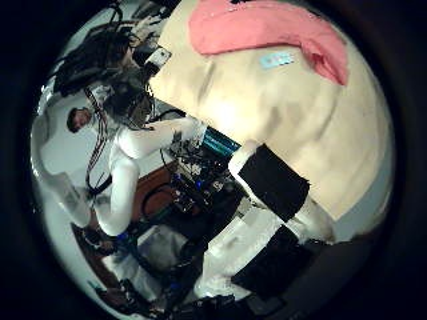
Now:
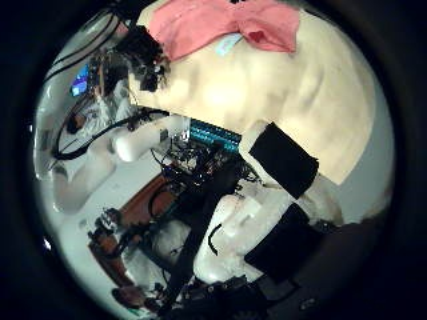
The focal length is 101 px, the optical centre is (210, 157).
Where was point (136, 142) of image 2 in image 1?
[147, 140]
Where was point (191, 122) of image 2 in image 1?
[207, 129]
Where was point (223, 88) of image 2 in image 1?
[252, 105]
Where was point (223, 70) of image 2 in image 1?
[257, 85]
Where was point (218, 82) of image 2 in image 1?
[248, 96]
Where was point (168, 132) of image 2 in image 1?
[182, 136]
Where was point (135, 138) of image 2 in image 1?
[146, 135]
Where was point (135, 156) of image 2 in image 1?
[142, 155]
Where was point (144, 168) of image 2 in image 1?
[144, 160]
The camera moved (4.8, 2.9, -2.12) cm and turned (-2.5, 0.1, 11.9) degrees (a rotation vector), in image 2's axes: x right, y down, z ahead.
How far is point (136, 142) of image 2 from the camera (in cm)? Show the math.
Match in image 1: (147, 140)
Lens distortion: too large to triangulate
Depth by eye ≈ 28.7 cm
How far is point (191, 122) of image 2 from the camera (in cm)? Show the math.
Match in image 1: (207, 129)
Lens distortion: small
Without the rotation = (207, 129) rotated by (2.5, -0.1, -11.9) degrees = (201, 125)
Disparity in x = 201 - 191 = 10 px
Pixels from centre = 201 - 210 = -9 px
Depth = (focal length · move right - pixels from centre · move ahead) / disparity = (101 · 4.8 - (-9) · (-2.12)) / 10 = (484.8 - 19.08) / 10 = 465.72 / 10 = 46.6 cm
